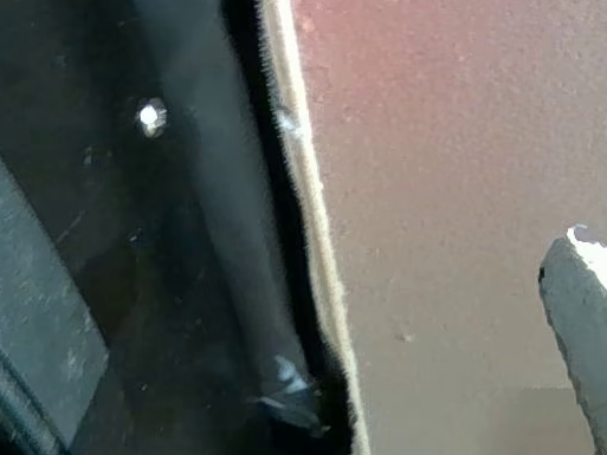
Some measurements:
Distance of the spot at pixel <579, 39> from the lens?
Its depth is about 0.382 meters.

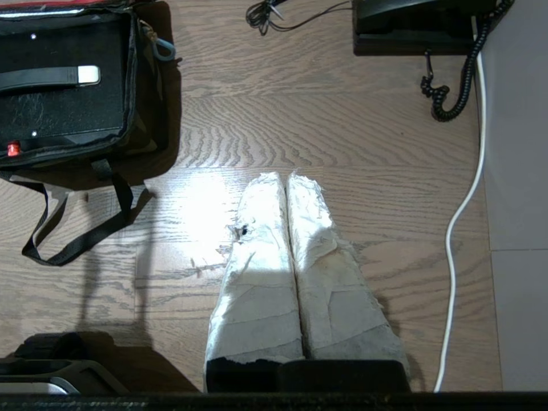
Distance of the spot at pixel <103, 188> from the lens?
Its depth is about 0.642 meters.

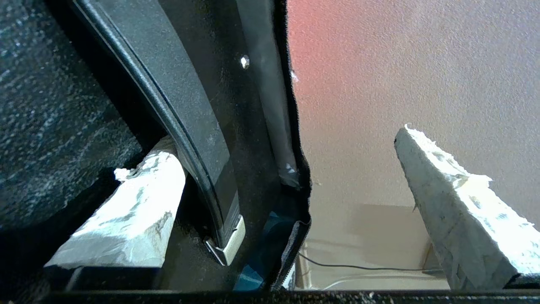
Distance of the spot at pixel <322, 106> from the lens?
Its depth is about 0.427 meters.

